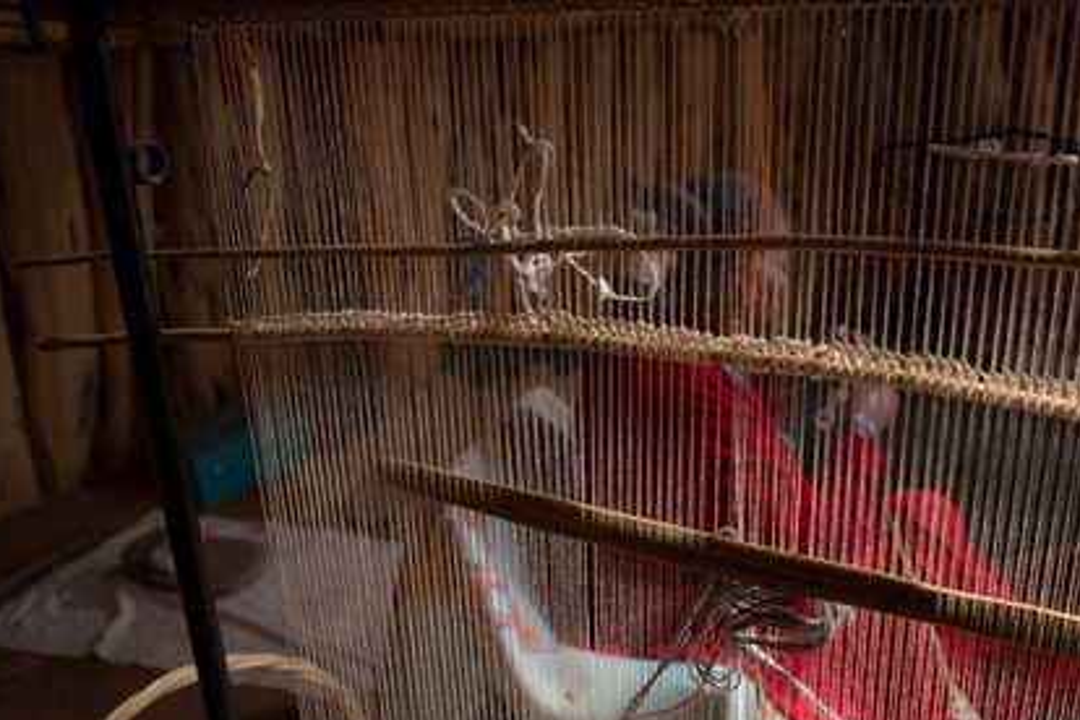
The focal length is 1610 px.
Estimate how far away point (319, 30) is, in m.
1.386
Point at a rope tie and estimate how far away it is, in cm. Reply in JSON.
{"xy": [536, 228], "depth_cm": 138.6}
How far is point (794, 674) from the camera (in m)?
1.463
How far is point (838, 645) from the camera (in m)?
1.441
